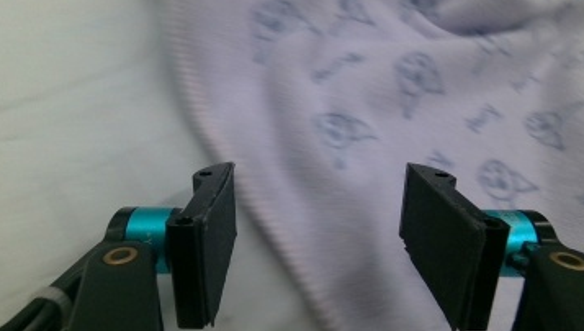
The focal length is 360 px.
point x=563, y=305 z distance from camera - 5.6 cm
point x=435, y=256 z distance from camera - 7.9 cm
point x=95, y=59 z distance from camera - 12.8 cm
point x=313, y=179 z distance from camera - 10.3 cm
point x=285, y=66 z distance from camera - 13.0 cm
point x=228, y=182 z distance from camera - 8.3 cm
